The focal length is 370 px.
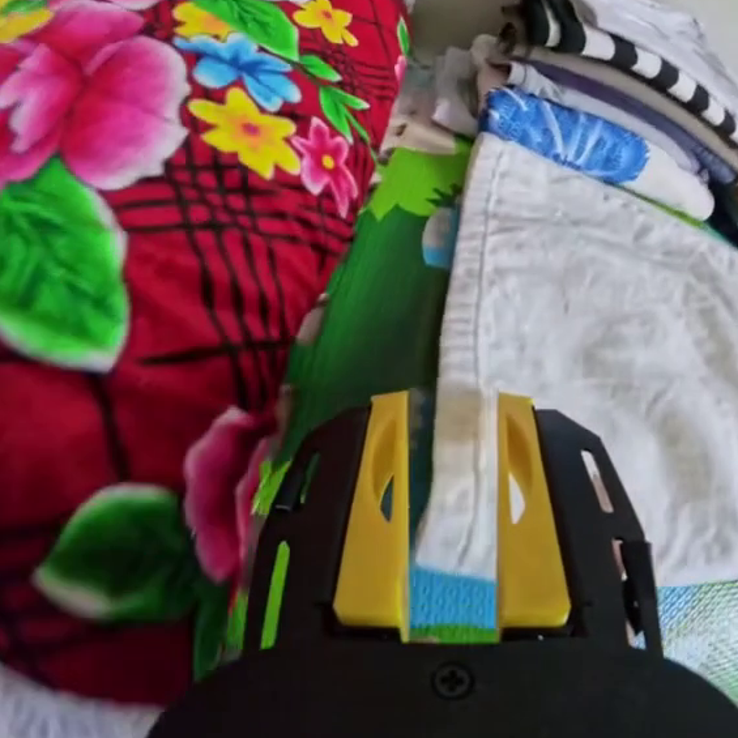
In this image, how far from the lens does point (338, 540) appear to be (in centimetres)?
7.5

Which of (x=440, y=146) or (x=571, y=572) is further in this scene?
(x=440, y=146)

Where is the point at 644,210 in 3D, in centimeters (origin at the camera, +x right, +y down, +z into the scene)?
(36.2, -22.8, 38.3)

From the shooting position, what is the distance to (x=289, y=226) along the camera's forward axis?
0.215 metres

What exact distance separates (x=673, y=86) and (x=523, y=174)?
25.3cm

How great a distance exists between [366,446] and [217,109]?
225mm

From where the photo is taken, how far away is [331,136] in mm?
263

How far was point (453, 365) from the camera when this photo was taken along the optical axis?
24.4cm

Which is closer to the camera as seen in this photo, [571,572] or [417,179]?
[571,572]

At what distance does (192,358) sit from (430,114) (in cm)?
51.3

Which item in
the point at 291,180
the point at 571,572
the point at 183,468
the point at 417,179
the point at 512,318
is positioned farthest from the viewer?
the point at 417,179

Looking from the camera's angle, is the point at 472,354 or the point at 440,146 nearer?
the point at 472,354

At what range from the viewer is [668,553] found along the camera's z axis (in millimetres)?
178

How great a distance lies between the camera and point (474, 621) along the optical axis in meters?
0.188

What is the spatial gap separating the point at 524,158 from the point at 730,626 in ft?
1.811

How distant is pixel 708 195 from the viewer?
0.383 m

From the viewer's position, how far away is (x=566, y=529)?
6.6cm

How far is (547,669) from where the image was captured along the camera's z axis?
0.039m

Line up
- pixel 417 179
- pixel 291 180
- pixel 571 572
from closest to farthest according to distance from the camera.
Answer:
pixel 571 572 < pixel 291 180 < pixel 417 179

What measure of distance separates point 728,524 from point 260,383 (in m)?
0.346

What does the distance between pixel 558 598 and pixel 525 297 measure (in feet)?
0.950

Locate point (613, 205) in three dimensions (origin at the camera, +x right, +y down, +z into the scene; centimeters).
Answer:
(30.4, -22.2, 38.2)

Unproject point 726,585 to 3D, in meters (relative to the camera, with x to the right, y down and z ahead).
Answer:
(0.290, 0.187, 0.174)
